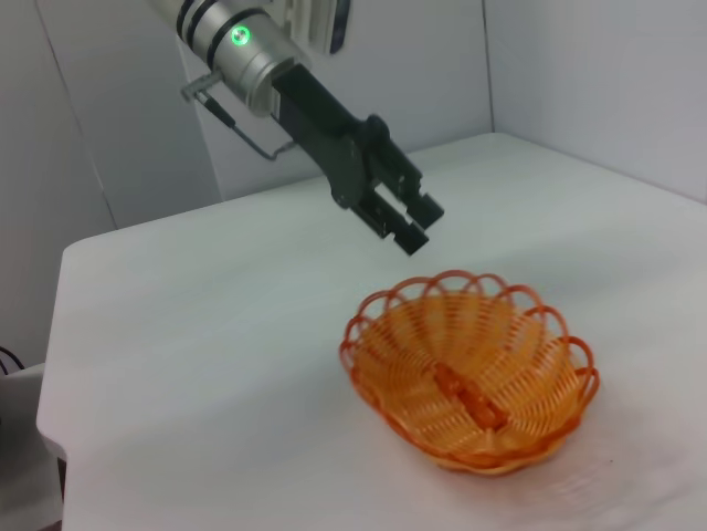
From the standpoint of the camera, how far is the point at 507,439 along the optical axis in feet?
1.364

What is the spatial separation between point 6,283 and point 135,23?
0.562m

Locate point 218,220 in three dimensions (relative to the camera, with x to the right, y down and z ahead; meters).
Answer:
(-0.185, -0.060, 0.864)

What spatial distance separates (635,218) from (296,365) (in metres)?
0.368

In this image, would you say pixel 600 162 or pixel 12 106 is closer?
pixel 600 162

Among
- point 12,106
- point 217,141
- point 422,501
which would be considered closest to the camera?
point 422,501

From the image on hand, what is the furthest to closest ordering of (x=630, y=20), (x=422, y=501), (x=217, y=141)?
(x=217, y=141) > (x=630, y=20) > (x=422, y=501)

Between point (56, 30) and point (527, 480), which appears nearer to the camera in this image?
point (527, 480)

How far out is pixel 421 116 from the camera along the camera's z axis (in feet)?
3.285

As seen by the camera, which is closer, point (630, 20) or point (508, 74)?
point (630, 20)

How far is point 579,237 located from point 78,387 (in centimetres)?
47.0

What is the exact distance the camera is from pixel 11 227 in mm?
1283

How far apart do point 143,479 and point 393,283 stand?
282 millimetres

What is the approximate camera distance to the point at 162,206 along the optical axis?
132.9 centimetres

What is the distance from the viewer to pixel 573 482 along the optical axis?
37.9 centimetres

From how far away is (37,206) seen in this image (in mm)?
1281

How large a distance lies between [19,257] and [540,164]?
1.006 metres

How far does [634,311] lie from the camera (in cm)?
51.9

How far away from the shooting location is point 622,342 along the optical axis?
48.6 cm

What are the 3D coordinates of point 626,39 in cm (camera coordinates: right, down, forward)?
(28.0, -24.0, 71.2)

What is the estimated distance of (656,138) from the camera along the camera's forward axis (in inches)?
27.83

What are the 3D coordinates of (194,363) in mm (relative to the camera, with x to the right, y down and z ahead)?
(-138, 80, 558)

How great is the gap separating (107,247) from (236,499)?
52.7 cm
